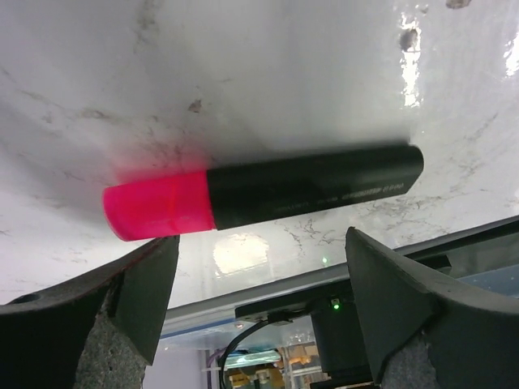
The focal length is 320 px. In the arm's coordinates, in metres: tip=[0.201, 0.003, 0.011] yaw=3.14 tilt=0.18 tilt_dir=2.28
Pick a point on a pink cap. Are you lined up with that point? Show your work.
Pink cap: pixel (170, 206)
Spot straight below the gripper: (259, 223)
Gap right in the picture ~ -0.030 m
Gap up in the picture ~ 0.048 m
Picture right, in the arm's axes = (cos(yaw), sin(yaw)) = (cos(3.14), sin(3.14)) = (-1.000, 0.002)
Picture up, in the arm's axes = (-sin(yaw), cos(yaw)) = (-0.002, -1.000)
Move = gap right * picture right + gap up * picture up = -0.030 * (-1.000, 0.002) + 0.048 * (-0.002, -1.000) = (0.030, -0.048) m
Goal = tip + move = (0.201, 0.003) + (0.030, -0.048) = (0.231, -0.045) m
Distance to move = sqrt(0.030**2 + (-0.048)**2) = 0.057 m
Lined up (within 0.02 m)? 0.057 >= 0.02, so no
